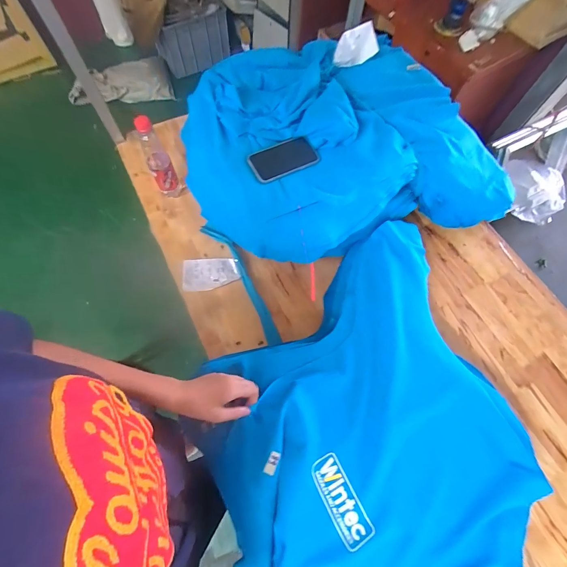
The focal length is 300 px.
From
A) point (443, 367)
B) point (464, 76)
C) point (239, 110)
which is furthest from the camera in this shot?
point (464, 76)

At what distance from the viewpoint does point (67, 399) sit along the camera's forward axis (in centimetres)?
26.1

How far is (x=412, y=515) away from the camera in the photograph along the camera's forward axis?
468 mm

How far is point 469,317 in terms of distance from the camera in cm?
70.1

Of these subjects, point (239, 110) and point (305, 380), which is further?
point (239, 110)

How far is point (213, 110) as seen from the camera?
62.8cm

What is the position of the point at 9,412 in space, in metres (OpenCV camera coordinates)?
(-0.205, 0.096, 0.224)

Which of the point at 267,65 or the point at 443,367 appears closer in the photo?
the point at 443,367

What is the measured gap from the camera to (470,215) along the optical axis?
77.2 cm

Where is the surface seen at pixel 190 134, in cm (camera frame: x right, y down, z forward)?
(-22.8, -36.5, 73.1)

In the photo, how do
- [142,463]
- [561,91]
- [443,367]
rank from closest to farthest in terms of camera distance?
[142,463] → [443,367] → [561,91]

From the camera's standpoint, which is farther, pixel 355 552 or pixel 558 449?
pixel 558 449

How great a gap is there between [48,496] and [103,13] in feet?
9.200

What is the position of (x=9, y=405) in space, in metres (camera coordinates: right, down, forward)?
(-0.208, 0.093, 0.227)

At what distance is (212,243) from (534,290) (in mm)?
812

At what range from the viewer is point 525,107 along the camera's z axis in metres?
1.653

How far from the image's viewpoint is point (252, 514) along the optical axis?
1.582 ft

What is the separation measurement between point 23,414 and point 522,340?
0.874 m

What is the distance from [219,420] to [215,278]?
0.338m

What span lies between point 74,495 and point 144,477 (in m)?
0.103

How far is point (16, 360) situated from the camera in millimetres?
258

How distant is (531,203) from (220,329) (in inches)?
80.68

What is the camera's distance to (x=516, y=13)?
1255mm
